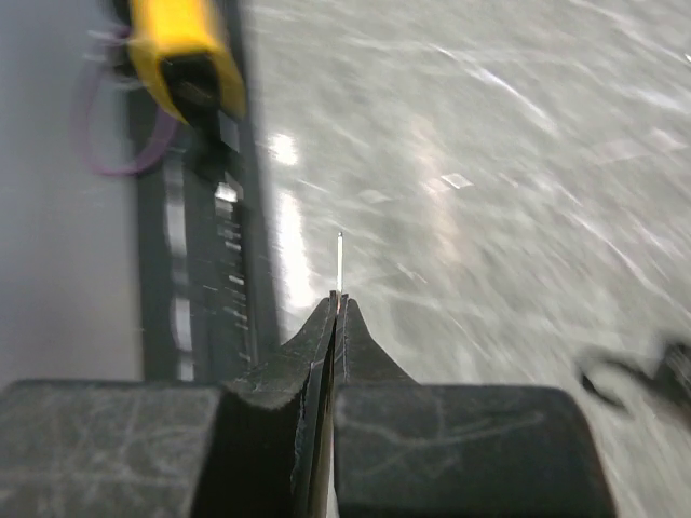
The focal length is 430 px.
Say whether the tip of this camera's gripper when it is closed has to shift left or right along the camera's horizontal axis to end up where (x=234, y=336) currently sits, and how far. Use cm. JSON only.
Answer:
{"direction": "left", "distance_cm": 11.7}

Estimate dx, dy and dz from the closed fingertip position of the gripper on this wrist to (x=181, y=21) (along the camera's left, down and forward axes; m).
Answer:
(0.057, -0.104, 0.003)

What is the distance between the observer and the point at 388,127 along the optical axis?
18.36 inches

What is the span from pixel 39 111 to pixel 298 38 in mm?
338

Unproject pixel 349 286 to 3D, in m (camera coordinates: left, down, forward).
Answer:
(0.004, 0.030, 0.434)

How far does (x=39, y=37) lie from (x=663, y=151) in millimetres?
759

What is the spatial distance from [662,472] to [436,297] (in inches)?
9.59

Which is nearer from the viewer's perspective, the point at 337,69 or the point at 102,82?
the point at 337,69

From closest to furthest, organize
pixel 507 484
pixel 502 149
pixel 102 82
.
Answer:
pixel 507 484 → pixel 502 149 → pixel 102 82

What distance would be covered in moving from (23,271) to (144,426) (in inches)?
22.73

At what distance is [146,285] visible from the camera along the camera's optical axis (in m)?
0.457

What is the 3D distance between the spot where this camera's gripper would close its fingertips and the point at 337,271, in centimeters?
29.0

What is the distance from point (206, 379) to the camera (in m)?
0.428

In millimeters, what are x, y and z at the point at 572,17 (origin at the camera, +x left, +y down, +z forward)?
(-244, -266, 467)

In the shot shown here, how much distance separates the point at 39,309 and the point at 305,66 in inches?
16.07

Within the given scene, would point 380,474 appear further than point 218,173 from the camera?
No

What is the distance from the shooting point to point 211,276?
452 mm

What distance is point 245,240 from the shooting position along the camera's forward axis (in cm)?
46.1

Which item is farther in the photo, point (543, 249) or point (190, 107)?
point (543, 249)

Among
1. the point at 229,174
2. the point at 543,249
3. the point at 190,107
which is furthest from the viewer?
the point at 229,174

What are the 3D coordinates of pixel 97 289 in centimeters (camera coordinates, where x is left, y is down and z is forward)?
(28.2, 3.6, 46.4)

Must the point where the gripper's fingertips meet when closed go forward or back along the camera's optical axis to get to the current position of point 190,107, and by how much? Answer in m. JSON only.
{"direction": "forward", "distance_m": 0.022}

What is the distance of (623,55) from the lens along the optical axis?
1.478 feet

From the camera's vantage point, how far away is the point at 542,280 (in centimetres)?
41.2

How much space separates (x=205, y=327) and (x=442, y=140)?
319 mm

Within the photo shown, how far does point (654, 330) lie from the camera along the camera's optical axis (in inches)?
15.34

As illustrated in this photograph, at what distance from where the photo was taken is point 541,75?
45.7 centimetres
